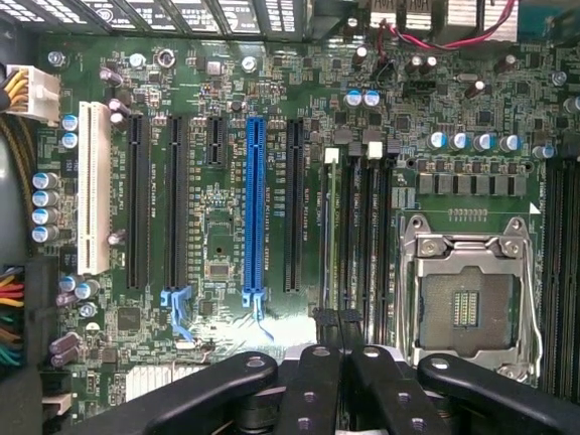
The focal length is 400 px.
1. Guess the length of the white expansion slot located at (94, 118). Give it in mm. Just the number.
85
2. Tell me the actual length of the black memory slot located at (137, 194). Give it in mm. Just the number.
88
